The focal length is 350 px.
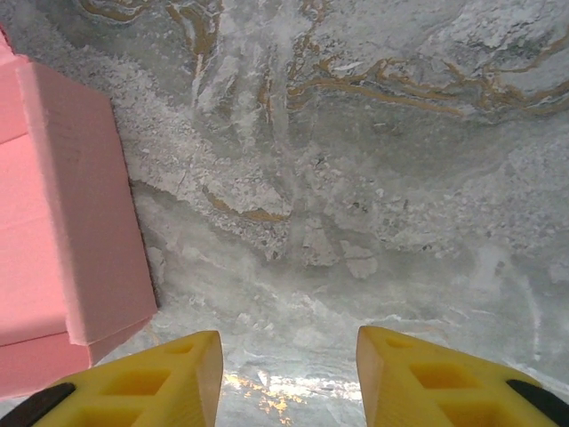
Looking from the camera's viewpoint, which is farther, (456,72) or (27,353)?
(27,353)

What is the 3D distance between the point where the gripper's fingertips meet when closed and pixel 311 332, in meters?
0.051

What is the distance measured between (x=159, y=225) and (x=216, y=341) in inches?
3.26

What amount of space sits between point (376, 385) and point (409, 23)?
0.411 feet

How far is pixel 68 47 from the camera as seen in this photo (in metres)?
0.164

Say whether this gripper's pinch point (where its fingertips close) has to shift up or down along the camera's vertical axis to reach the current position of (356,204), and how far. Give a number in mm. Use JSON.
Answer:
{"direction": "up", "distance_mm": 39}

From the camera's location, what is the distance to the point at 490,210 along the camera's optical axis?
126 millimetres

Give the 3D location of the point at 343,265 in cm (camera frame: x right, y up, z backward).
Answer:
(2.3, -2.1, -13.8)

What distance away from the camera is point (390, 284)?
135 mm

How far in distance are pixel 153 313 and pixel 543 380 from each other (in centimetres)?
15.4

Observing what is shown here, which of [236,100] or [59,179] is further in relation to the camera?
[236,100]

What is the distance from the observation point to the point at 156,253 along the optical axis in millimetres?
157

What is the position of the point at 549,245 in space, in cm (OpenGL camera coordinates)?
(9.4, -1.1, -12.2)

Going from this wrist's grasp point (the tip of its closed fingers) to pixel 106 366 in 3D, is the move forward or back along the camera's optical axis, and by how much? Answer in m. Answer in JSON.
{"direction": "back", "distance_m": 0.022}

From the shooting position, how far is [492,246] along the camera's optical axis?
126mm

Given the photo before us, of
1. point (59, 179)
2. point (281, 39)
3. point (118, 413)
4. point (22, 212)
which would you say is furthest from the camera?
point (22, 212)

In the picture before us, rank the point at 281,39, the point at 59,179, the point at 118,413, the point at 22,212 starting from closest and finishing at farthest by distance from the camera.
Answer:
1. the point at 118,413
2. the point at 59,179
3. the point at 281,39
4. the point at 22,212

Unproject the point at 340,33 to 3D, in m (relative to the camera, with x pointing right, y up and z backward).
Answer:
(0.021, 0.071, -0.136)

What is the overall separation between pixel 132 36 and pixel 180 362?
0.147m

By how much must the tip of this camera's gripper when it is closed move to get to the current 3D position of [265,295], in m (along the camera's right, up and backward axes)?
(-0.010, 0.001, -0.053)

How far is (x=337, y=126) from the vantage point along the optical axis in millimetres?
137

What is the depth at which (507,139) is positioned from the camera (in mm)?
124

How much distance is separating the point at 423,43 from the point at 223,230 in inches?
4.25

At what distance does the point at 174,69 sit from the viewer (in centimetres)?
15.2

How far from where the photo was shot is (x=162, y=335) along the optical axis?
0.516 ft

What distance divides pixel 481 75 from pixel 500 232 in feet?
0.189

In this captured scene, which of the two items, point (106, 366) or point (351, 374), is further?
point (351, 374)
